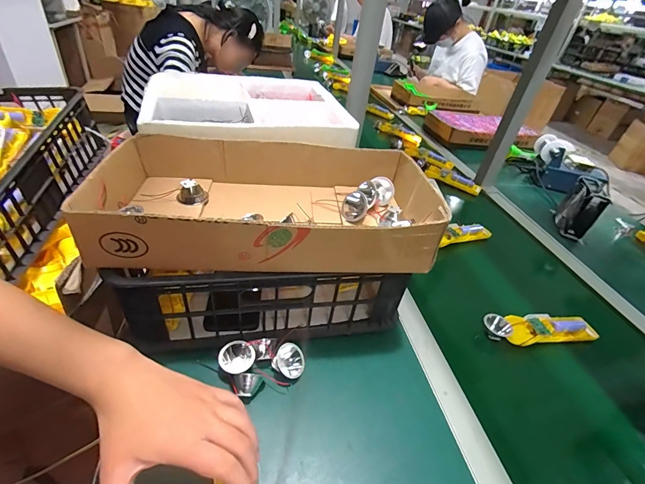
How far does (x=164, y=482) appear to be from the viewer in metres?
0.330

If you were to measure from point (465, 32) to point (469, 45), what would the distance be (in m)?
0.106

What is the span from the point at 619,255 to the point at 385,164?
736 millimetres

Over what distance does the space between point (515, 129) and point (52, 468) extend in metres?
1.287

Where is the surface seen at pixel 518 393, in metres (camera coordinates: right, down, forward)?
(0.526, 0.408, 0.891)

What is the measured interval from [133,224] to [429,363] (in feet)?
1.394

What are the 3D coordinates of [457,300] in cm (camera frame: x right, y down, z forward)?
(41.9, 18.1, 102.6)

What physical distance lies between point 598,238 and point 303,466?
0.961m

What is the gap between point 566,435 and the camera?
30.79 inches

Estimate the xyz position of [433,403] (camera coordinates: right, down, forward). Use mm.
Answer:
(145, 211, 433)

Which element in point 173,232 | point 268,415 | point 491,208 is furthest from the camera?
point 491,208

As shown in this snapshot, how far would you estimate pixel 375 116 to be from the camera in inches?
55.03

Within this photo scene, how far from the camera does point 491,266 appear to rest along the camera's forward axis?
96.0 cm

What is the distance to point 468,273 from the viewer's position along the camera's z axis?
39.52 inches

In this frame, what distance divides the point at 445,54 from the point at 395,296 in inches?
71.75

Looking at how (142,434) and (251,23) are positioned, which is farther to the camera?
(251,23)

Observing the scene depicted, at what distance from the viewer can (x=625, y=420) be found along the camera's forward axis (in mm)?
712

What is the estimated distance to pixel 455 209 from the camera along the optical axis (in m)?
0.962

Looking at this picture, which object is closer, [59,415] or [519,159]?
[59,415]

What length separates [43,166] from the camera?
577 mm

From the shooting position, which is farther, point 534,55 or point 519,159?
point 519,159

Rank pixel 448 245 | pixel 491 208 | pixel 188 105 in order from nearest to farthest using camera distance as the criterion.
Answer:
1. pixel 188 105
2. pixel 448 245
3. pixel 491 208

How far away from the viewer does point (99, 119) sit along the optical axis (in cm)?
229.9
